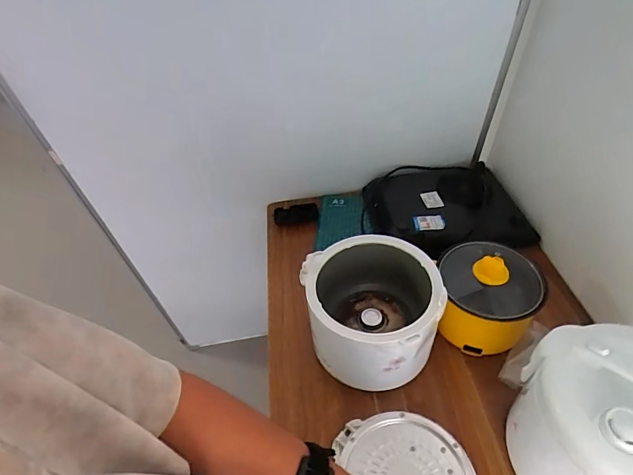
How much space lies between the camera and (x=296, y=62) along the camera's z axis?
1.934 ft

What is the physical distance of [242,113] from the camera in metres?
0.87

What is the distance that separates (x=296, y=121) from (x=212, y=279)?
768mm

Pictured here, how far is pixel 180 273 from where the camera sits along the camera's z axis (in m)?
1.44

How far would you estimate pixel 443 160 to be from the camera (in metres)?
1.02

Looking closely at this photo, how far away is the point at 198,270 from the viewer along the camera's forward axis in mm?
1419

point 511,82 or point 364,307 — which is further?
point 511,82

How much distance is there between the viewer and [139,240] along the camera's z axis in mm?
1377

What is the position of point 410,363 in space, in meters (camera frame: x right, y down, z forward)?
(0.140, 0.187, 0.584)

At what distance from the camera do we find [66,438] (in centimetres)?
26.4

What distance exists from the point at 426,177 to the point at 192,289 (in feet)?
3.07

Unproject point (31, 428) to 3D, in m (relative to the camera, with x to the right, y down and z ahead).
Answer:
(-0.177, 0.119, 0.249)

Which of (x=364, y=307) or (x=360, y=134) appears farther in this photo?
(x=360, y=134)

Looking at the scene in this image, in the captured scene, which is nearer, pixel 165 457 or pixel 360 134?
pixel 165 457

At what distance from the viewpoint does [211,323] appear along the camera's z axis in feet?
5.01

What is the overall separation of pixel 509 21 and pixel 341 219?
51.5 centimetres

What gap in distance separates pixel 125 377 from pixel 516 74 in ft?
3.03

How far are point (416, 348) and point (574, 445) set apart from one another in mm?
205

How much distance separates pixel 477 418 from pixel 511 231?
41.0 cm

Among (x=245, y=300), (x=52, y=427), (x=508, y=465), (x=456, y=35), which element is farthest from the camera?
(x=245, y=300)

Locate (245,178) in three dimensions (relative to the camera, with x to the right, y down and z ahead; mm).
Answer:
(-204, -171, 1147)

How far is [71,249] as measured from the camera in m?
1.05

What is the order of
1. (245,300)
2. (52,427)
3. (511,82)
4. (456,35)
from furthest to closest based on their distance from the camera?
(245,300), (511,82), (456,35), (52,427)
